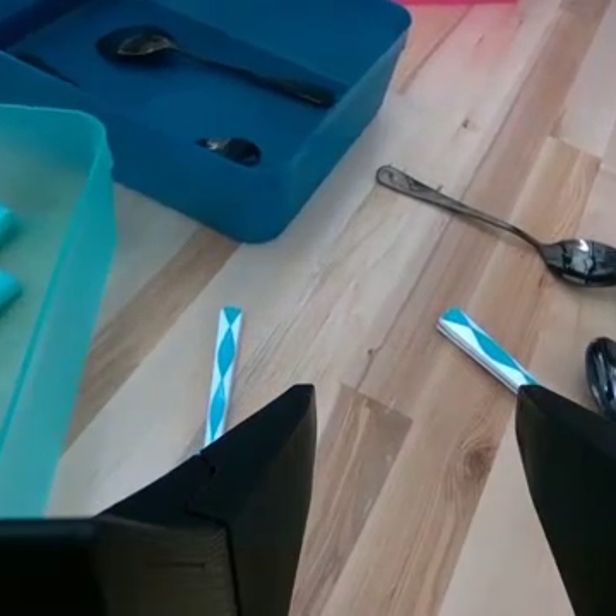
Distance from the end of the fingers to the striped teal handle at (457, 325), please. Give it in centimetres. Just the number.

19.4

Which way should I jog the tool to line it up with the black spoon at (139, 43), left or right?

left

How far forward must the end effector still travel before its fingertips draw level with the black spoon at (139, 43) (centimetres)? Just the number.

32.7

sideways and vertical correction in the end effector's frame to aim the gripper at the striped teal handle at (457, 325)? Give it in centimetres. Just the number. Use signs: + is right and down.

3.8, 5.3

